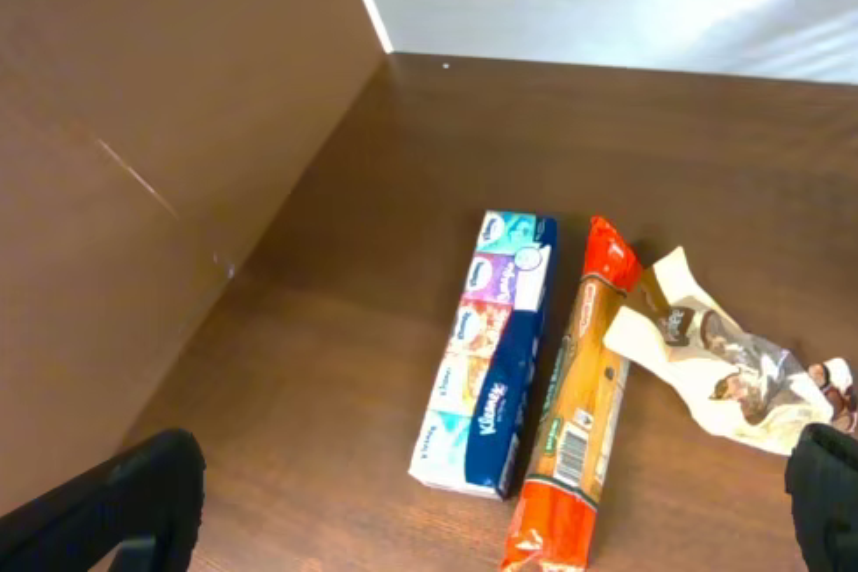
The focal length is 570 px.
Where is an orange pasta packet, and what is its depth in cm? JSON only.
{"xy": [555, 511], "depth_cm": 40.8}
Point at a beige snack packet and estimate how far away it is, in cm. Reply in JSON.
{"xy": [746, 387], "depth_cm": 45.8}
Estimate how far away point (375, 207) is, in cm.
69.7
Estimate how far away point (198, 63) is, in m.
0.585
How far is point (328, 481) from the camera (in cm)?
51.3
